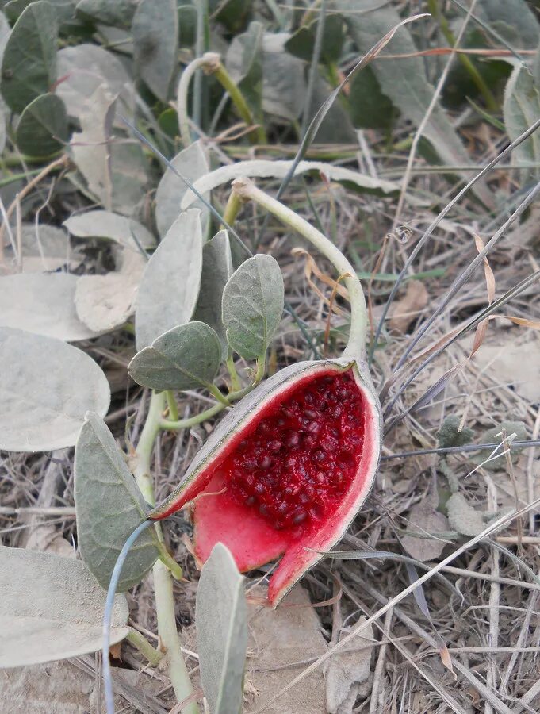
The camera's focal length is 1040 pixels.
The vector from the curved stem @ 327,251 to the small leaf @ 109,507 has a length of 7.3 cm.
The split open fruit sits 21.3 cm from the camera.
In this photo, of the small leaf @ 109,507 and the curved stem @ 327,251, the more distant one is the curved stem.
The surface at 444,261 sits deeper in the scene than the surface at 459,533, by 6.0 cm.
